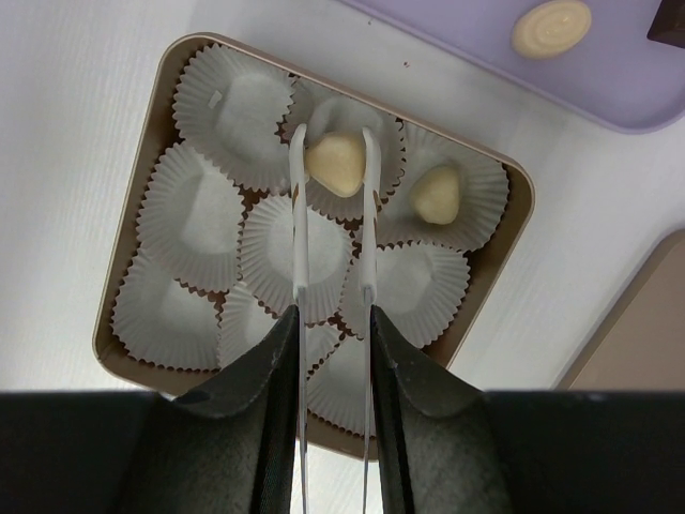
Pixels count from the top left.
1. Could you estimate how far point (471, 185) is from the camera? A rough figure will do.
It's roughly 9 inches from the lens.
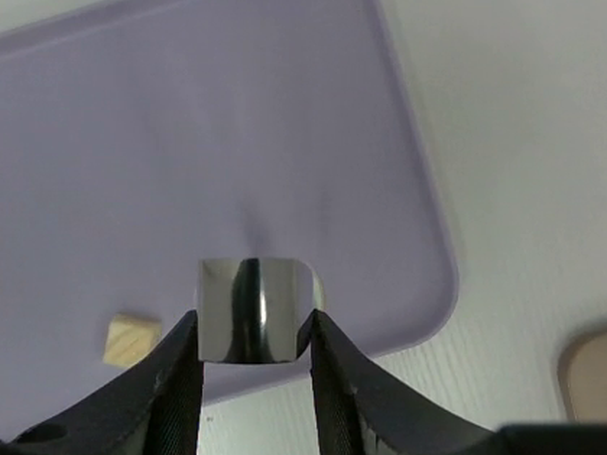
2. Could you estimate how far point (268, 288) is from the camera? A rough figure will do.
It's roughly 5 inches from the lens.
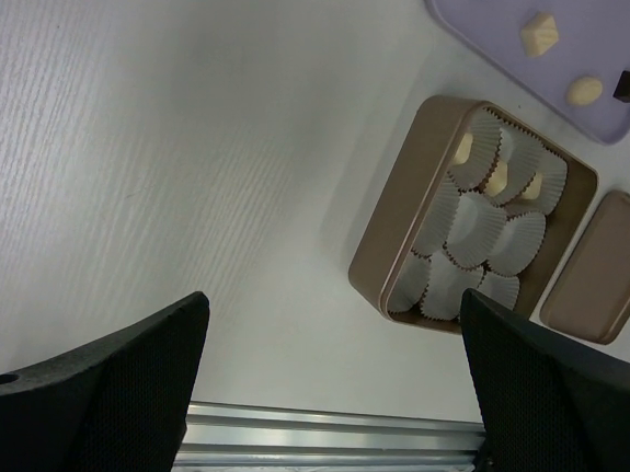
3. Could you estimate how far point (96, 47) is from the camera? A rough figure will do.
It's roughly 10 inches from the lens.
